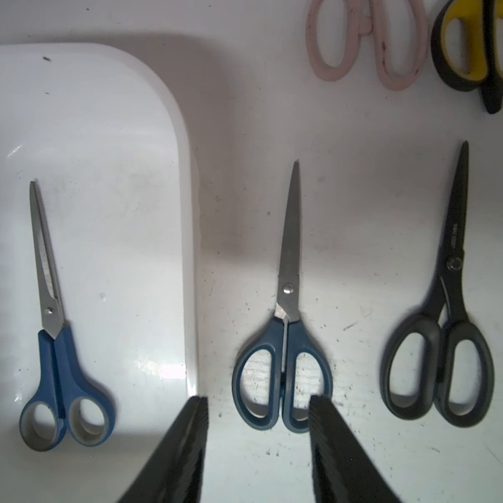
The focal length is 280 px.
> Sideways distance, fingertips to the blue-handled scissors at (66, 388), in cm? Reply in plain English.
Measured left/right from the fingertips, the blue-handled scissors at (66, 388) sits 12.8 centimeters left.
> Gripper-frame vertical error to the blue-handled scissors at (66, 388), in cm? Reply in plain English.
The TCP, moving up or down in the tool frame to center on the blue-handled scissors at (66, 388), needs to go 7.6 centimeters down.
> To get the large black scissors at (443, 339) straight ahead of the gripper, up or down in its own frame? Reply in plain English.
To aim directly at the large black scissors at (443, 339), the end effector must shift, in its own frame, down.
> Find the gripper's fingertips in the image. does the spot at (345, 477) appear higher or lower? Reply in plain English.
In the image, the spot at (345, 477) appears lower than the gripper's fingertips.
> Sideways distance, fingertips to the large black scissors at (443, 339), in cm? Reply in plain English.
Measured left/right from the fingertips, the large black scissors at (443, 339) sits 12.5 centimeters right.
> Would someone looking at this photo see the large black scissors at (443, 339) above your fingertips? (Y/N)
Y.
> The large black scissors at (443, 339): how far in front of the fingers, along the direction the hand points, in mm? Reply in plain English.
Moving straight along its axis, the tool tip reaches the level of the large black scissors at (443, 339) after 81 millimeters.
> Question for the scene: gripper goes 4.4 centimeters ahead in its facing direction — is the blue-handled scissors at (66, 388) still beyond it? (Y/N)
Y.
